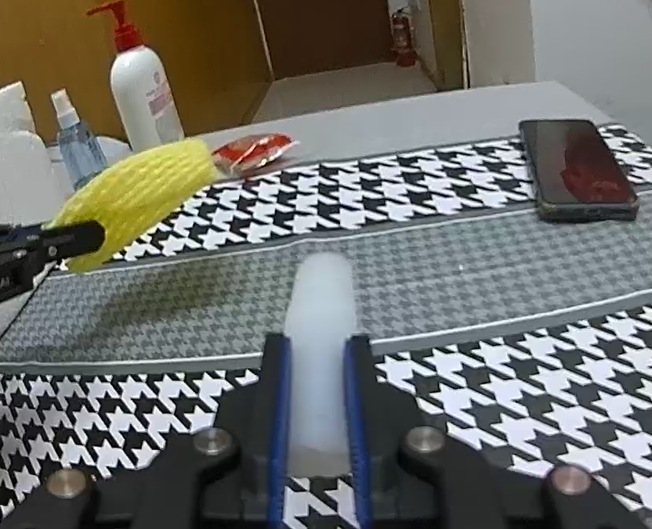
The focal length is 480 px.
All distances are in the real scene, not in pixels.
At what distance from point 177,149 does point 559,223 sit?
25.2 cm

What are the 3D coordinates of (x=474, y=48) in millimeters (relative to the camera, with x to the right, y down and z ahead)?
(630, -894, 1800)

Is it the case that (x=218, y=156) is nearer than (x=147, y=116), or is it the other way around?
(x=147, y=116)

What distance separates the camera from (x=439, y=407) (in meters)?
0.209

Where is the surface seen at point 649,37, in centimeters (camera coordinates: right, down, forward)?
(99.1, -66.3, 109.0)

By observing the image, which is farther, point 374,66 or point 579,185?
point 374,66

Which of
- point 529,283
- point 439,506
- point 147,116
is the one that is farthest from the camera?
point 147,116

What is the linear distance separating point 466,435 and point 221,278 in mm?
197

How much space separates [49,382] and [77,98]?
1464 mm

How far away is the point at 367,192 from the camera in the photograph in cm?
38.2

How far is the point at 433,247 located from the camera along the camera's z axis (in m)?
0.307

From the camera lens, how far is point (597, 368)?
7.95 inches

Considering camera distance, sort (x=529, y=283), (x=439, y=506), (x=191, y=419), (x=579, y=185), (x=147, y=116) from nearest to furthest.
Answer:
(x=439, y=506)
(x=191, y=419)
(x=529, y=283)
(x=579, y=185)
(x=147, y=116)

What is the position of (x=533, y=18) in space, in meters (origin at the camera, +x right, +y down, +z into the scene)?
(0.580, -0.667, 1.109)

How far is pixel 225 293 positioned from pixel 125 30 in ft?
0.891

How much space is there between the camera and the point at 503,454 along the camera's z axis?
18.1 centimetres

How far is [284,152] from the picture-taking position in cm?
48.1

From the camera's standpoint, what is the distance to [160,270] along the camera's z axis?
0.345 meters

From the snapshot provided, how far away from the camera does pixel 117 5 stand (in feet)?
1.205

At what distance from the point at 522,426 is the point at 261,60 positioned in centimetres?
370.0

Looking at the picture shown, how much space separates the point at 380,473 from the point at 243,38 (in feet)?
10.948

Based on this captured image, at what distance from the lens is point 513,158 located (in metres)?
0.385

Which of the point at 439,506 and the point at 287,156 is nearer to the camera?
the point at 439,506
